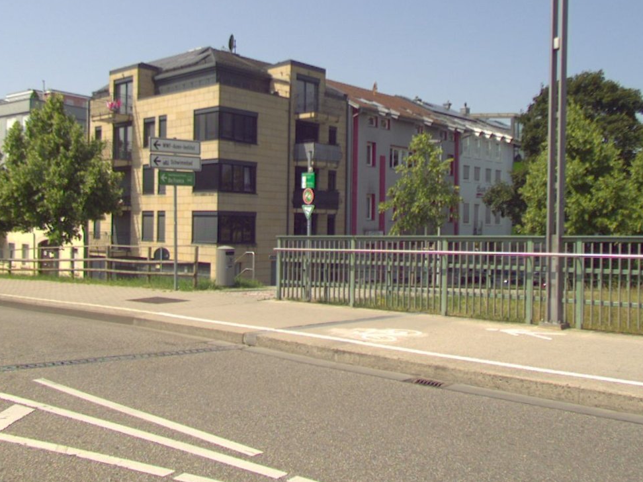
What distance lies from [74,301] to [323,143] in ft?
90.3

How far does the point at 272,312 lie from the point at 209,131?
24.0 meters

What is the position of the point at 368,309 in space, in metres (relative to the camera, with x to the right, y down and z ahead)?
(0.84, 1.22, 12.24)

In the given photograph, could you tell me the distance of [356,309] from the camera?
12.2m

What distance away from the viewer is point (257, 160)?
3593 centimetres

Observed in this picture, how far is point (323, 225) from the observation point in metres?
40.4

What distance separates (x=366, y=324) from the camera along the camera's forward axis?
10144 mm

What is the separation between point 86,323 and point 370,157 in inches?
1343

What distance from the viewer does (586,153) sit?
103ft

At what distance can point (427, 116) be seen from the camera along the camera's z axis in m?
53.0

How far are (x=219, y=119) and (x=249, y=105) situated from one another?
2.13 m

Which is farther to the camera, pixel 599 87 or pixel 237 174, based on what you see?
pixel 599 87

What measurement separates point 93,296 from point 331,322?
7461 mm

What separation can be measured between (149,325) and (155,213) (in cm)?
2749

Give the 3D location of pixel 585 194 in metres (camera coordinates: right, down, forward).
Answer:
(11.67, -2.05, 30.33)

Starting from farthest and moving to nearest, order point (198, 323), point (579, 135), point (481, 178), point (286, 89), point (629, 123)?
point (481, 178) > point (629, 123) > point (286, 89) > point (579, 135) > point (198, 323)

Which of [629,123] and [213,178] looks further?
[629,123]

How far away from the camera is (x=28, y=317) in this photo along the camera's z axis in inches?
496

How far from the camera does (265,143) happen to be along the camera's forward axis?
36.5 m

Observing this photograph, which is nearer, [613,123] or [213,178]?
[213,178]

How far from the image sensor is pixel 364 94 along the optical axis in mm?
52112

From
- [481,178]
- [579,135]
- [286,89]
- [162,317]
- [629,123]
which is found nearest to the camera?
[162,317]

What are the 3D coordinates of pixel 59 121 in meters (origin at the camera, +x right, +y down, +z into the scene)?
(-10.00, -4.41, 24.29)
